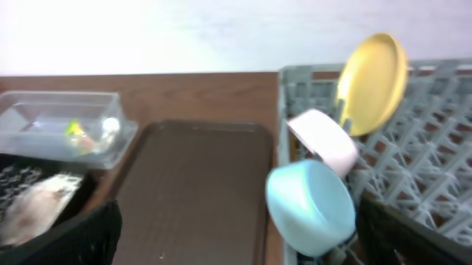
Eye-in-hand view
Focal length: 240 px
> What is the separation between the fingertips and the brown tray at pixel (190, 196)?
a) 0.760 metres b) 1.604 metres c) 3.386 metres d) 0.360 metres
d) 0.360 metres
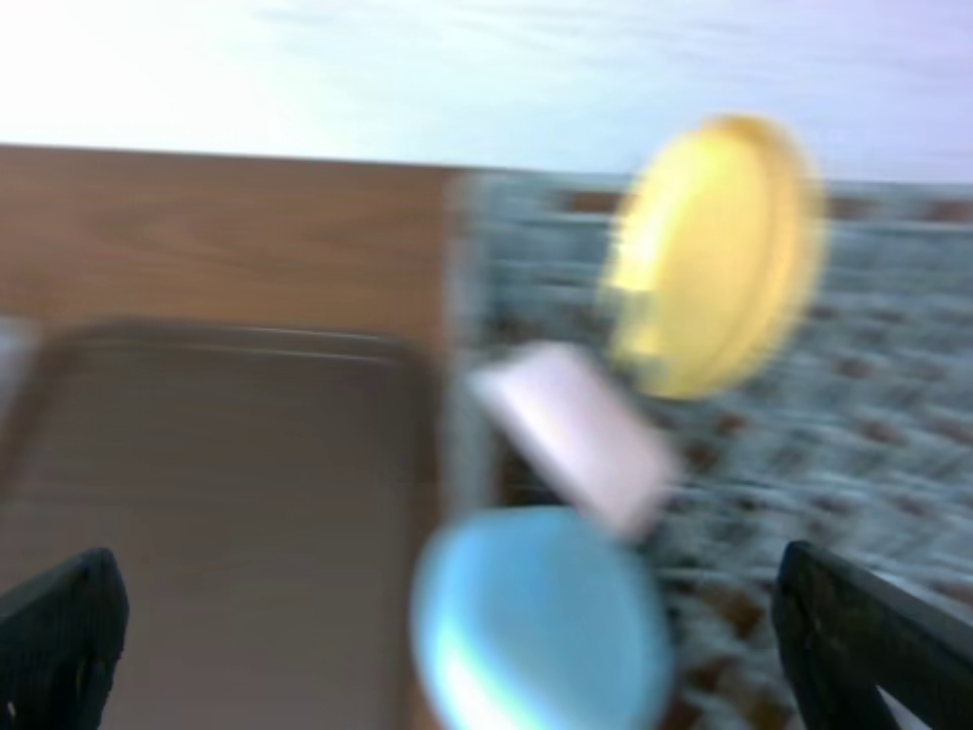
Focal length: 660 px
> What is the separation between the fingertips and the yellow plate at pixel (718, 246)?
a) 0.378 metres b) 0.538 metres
a) 0.378 metres
